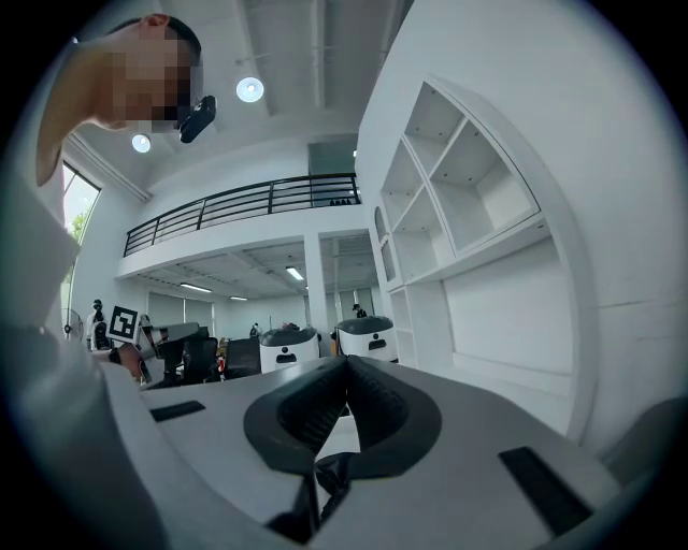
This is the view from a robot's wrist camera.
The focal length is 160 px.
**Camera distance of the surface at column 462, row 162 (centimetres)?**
The depth is 42.4 centimetres.

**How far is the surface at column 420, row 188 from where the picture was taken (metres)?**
Its depth is about 0.572 metres.

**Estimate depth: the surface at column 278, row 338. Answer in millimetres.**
Roughly 1261 millimetres from the viewpoint.

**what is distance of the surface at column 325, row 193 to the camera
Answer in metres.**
Estimated at 2.831 metres.

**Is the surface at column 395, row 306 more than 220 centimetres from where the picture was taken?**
Nope.

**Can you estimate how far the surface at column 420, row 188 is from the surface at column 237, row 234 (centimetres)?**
The distance is about 270.2 centimetres.

